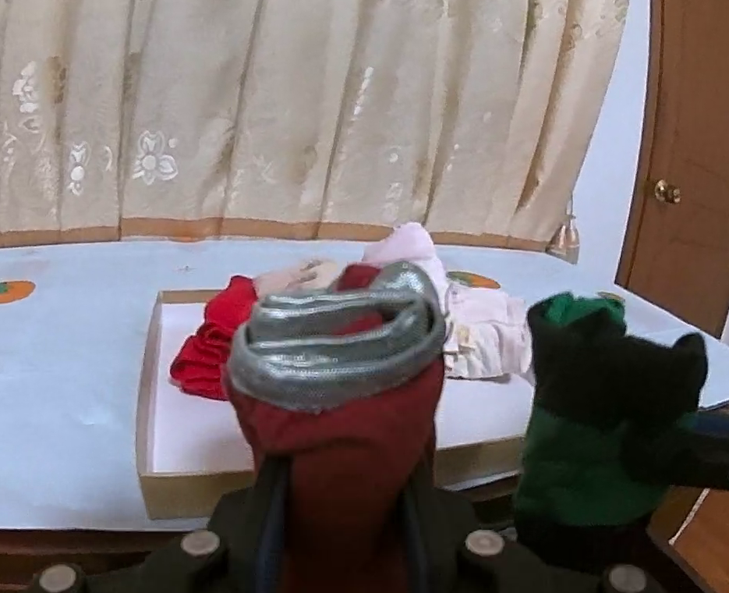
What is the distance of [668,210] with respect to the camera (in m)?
1.163

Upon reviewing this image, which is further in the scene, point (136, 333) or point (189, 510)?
point (136, 333)

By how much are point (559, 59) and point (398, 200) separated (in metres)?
0.449

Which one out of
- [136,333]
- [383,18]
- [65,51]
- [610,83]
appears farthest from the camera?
[610,83]

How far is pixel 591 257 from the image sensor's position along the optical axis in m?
1.098

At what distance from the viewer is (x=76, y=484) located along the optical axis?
208mm

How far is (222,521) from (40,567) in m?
0.186

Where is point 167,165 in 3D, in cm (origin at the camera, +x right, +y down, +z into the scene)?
(-29.1, -19.9, 65.0)

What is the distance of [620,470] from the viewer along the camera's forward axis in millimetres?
130

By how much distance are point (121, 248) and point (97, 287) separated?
17.4 cm

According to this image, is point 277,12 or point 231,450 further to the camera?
point 277,12

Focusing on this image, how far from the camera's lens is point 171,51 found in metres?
0.579

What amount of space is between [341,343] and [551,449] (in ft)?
0.271

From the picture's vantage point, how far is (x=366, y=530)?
0.096 metres

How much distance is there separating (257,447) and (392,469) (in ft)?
0.102

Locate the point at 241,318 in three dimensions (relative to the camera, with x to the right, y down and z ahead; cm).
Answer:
(-8.7, 1.5, 32.9)

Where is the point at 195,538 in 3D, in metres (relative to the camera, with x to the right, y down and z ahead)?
(-0.030, 0.043, 0.074)

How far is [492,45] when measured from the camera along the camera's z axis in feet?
2.409

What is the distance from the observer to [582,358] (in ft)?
0.417

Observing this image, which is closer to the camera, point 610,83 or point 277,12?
point 277,12

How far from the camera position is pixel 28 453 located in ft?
0.720

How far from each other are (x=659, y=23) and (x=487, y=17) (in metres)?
0.678

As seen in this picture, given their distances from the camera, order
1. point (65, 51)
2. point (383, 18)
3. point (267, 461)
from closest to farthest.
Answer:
point (267, 461) < point (65, 51) < point (383, 18)
